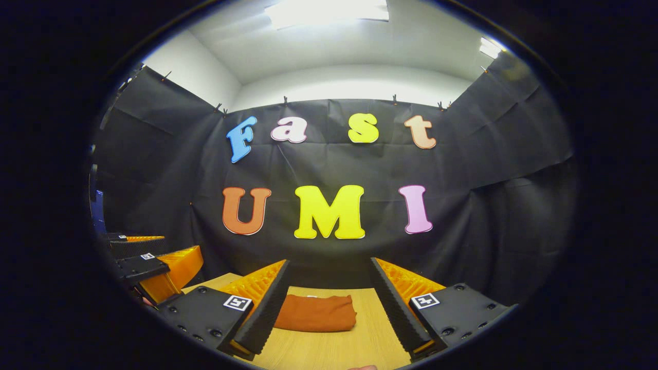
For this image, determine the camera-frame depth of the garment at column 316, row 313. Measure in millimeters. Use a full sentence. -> The distance between the lens and the garment at column 316, row 313 is 493mm.
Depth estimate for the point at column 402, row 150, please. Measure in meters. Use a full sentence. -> The point at column 402, row 150 is at a depth of 0.87m.
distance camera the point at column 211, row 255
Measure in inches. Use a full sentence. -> In this image, the depth of the point at column 211, row 255 is roughly 27in.
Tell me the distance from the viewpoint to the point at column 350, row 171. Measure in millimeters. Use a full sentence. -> Along the camera's viewing axis, the point at column 350, row 171 is 821mm out.
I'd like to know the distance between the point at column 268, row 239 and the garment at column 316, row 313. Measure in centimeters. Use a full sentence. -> Taking depth into account, the point at column 268, row 239 and the garment at column 316, row 313 are 45cm apart.
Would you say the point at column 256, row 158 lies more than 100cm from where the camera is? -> nope
